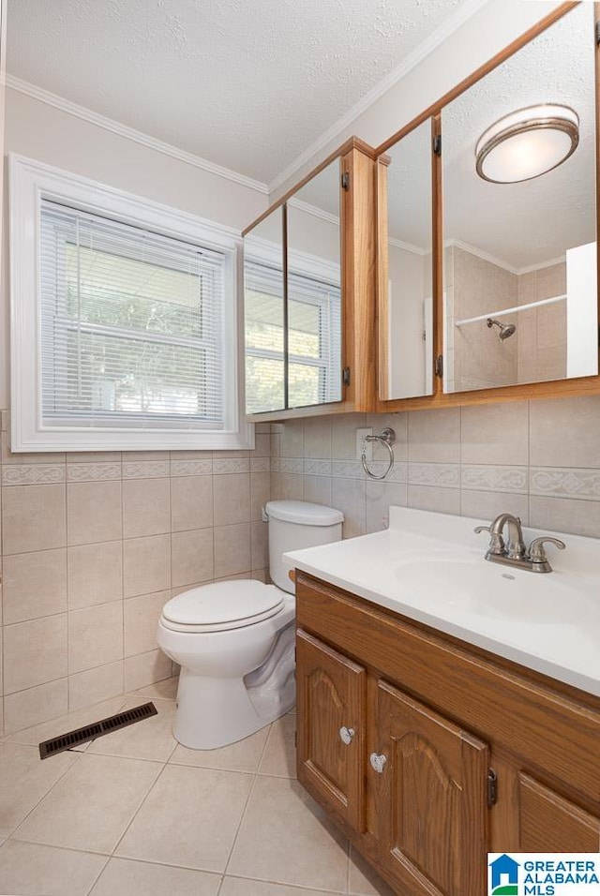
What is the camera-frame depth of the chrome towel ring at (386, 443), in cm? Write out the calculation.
Edges: (384, 428), (381, 481)
True size parallel to the image plane ≈ 20.4 cm
Size in pixels = sqrt((384 - 381)^2 + (481 - 428)^2) = 53 px
Focal length ≈ 420 px
Distance from the camera = focal length * true size / size in pixels = 420 * 20.4 / 53 = 161.7 cm
